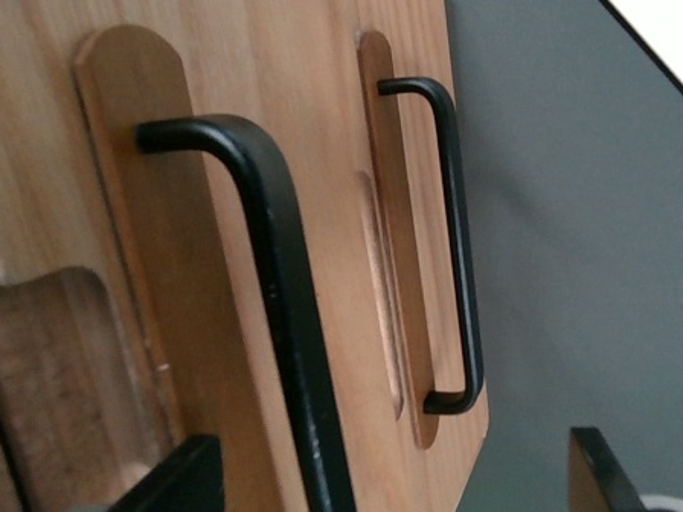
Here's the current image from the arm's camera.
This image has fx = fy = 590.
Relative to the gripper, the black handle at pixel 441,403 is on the right.
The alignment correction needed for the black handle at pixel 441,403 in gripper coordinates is 0.7 inches right and 2.0 inches down.
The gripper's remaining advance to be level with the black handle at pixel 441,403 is 5.5 inches.
